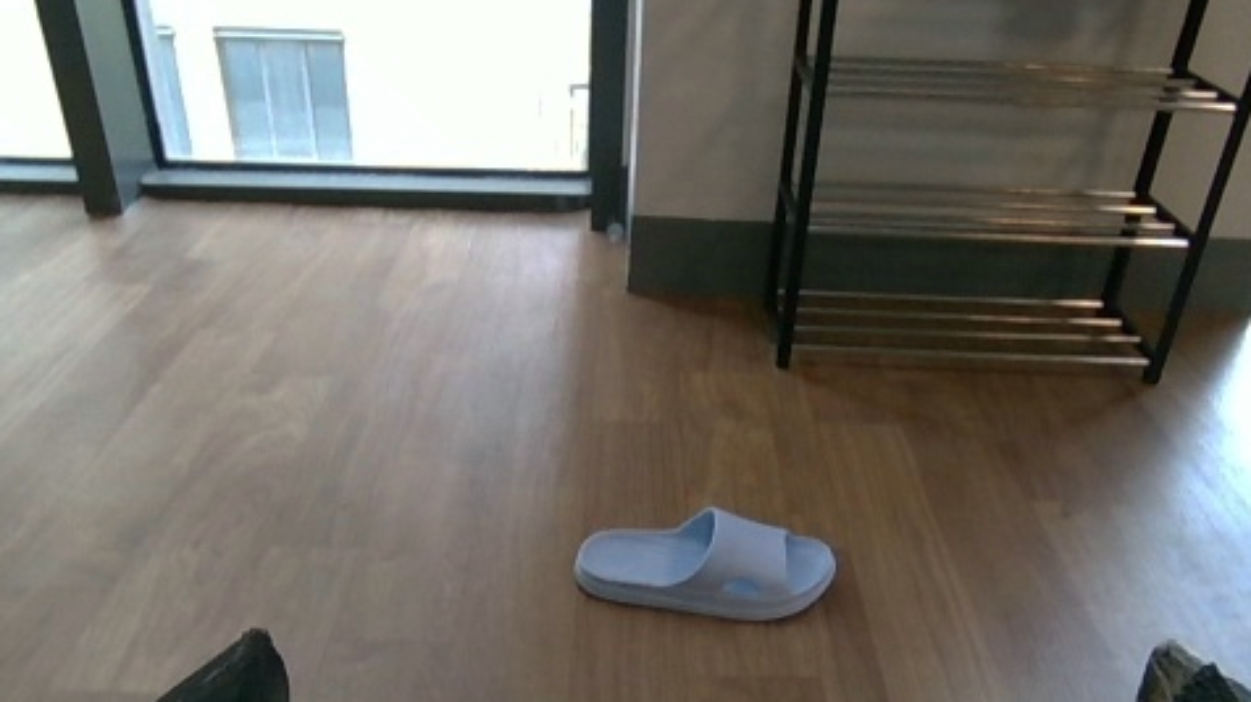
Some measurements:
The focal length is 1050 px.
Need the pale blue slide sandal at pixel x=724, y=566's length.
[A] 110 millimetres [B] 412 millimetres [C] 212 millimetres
C
